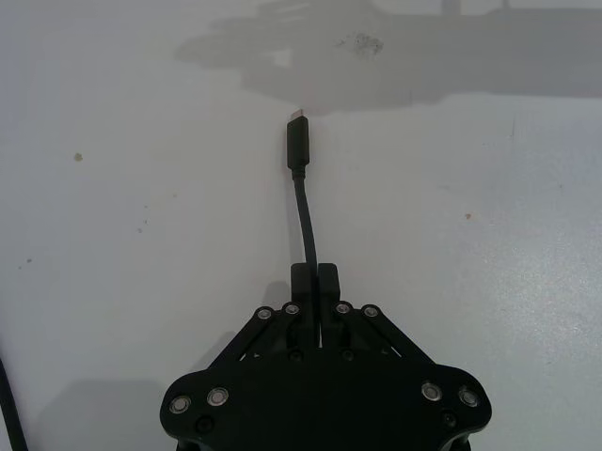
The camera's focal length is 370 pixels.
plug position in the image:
column 297, row 147
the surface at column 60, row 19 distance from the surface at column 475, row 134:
294 millimetres.
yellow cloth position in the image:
Not in this picture.
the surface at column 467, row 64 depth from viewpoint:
217 millimetres.
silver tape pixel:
Can't see any silver tape.
